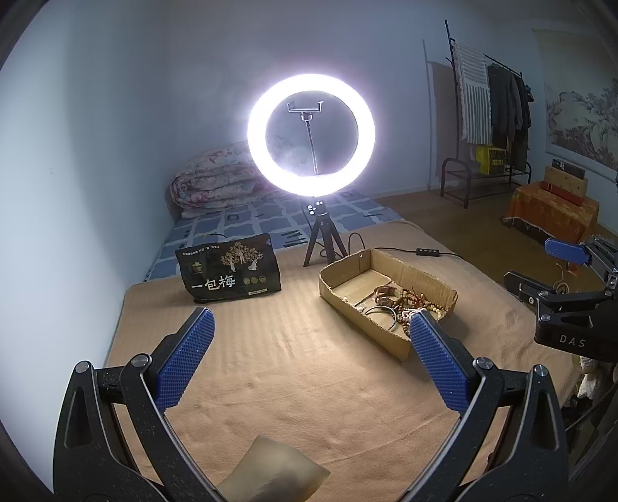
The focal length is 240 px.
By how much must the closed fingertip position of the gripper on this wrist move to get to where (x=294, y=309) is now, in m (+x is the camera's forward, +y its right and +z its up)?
(0.377, -0.034, -0.109)

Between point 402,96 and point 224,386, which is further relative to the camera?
point 402,96

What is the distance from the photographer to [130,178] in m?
0.69

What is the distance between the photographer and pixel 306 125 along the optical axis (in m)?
0.44

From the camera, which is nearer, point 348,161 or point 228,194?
point 348,161

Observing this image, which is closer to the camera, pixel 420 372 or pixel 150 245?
pixel 420 372

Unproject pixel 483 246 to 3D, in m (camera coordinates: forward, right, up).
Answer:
(1.192, 1.072, -0.014)

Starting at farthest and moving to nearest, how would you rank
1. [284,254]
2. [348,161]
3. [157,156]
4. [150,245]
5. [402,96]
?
[402,96], [157,156], [150,245], [284,254], [348,161]

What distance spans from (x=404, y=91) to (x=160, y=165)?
1960 mm

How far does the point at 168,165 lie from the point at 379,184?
5.462 ft

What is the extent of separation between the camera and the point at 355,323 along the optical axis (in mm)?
443

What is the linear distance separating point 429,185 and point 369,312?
2.13m

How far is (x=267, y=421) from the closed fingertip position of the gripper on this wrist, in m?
0.29

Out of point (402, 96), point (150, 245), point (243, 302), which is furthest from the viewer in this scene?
point (402, 96)

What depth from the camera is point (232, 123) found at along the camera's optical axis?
1.40 metres

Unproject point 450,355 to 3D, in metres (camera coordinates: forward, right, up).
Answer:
(0.072, 0.053, -0.043)

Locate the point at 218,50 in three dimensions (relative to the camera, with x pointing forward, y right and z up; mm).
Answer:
(1126, -621, 1311)

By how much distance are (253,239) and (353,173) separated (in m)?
0.26

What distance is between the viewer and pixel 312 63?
1379mm

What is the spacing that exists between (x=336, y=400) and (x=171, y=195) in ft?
4.16

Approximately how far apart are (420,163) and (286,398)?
225.8 centimetres

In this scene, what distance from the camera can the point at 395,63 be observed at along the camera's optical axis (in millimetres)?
1518

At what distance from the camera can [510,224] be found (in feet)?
4.34

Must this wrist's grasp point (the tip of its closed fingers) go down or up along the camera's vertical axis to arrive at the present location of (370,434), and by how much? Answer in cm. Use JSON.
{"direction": "down", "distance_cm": 23.6}

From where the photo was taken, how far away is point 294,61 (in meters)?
1.34

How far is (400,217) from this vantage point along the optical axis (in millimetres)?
885

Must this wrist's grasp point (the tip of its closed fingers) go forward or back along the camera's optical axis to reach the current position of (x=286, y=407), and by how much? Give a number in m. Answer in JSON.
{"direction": "forward", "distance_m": 0.174}
